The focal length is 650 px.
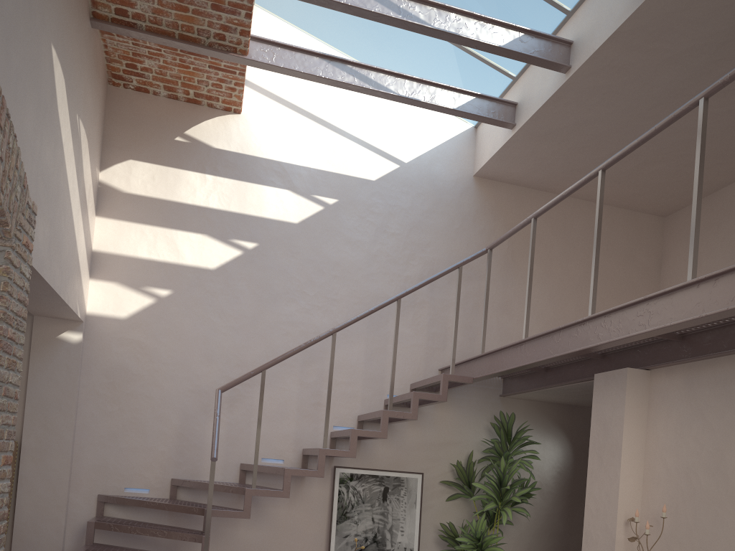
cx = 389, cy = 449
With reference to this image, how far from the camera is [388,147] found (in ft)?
21.1

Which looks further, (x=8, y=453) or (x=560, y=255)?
(x=560, y=255)

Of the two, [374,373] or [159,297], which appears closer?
[159,297]

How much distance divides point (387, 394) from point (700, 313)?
3.62 metres

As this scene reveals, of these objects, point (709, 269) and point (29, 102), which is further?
point (709, 269)

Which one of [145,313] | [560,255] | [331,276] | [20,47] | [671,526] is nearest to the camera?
[20,47]

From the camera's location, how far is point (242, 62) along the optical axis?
17.0 feet

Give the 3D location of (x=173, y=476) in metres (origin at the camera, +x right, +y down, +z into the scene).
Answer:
(-1.95, 0.24, 5.87)

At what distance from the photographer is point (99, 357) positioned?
5.70m

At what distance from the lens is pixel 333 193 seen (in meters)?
6.29

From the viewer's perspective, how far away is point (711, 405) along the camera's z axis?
397 cm

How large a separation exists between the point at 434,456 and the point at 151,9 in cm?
436

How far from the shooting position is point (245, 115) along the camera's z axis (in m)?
6.06

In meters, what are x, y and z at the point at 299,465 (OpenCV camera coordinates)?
(-0.85, 0.16, 6.19)

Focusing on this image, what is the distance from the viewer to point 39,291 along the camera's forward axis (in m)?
4.57

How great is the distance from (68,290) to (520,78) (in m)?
4.24

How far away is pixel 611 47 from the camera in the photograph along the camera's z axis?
4.56 meters

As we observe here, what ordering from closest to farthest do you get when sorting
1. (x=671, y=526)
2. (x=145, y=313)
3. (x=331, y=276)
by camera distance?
(x=671, y=526), (x=145, y=313), (x=331, y=276)

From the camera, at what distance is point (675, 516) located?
4192 mm

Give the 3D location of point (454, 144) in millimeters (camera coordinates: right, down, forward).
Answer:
(665, -3110, 6637)

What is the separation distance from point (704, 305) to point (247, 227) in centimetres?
431

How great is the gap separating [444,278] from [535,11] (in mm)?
2339

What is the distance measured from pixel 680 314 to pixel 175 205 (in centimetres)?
455
